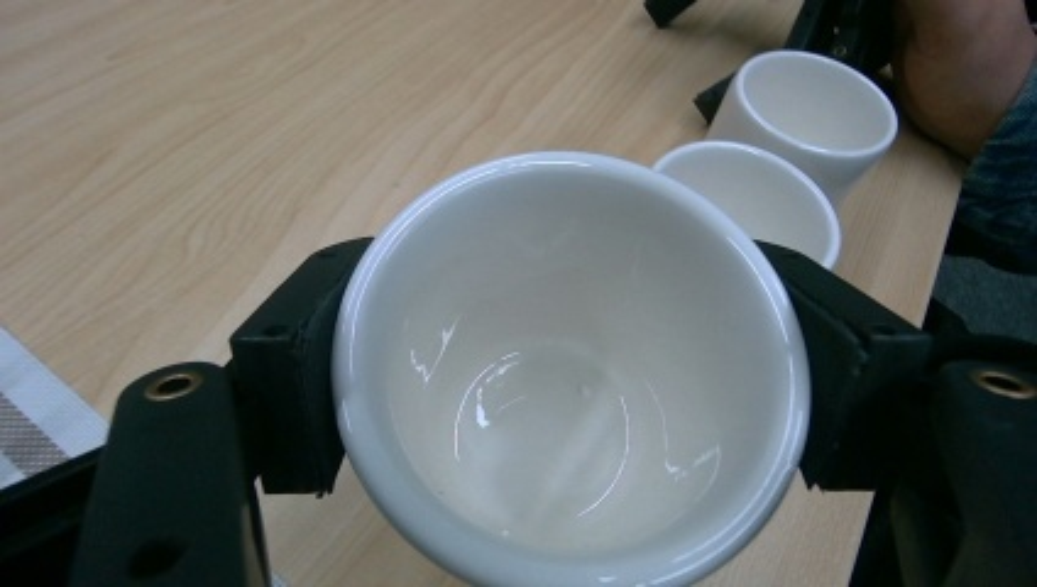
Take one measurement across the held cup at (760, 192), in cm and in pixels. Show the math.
Actual size ~ 5.7 cm
Edge pixels: (692, 144), (837, 248)
Apparent size = sqrt((837 - 692)**2 + (248 - 144)**2) = 178 px
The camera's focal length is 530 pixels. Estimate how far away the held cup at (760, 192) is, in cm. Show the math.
Depth = focal length * actual size / apparent size = 530 * 5.7 / 178 = 17.0 cm
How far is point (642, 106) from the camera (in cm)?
30.1
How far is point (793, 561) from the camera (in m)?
0.179
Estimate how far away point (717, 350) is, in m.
0.091
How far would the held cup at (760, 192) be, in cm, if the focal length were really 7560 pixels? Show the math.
Depth = focal length * actual size / apparent size = 7560 * 5.7 / 178 = 242.1 cm
